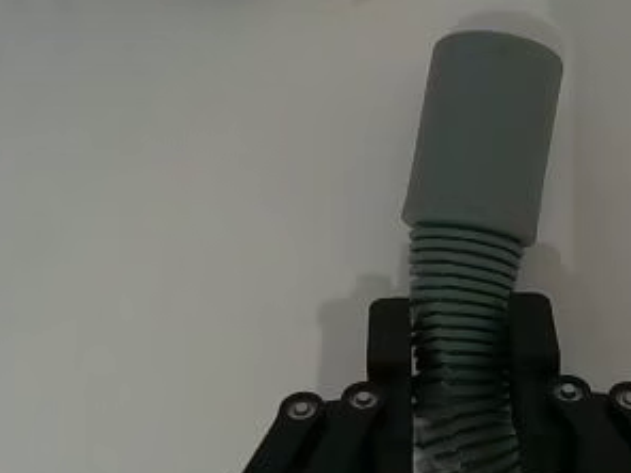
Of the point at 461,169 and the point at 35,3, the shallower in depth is the point at 461,169.
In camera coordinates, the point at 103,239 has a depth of 8 inches.
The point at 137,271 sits 8 inches from the camera.
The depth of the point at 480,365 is 6 inches.
